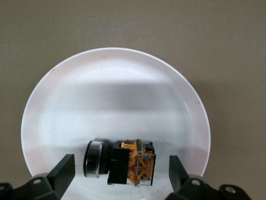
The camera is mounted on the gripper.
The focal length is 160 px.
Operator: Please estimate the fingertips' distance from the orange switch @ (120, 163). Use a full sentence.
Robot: The distance from the fingertips to the orange switch @ (120, 163) is 1.6 centimetres.
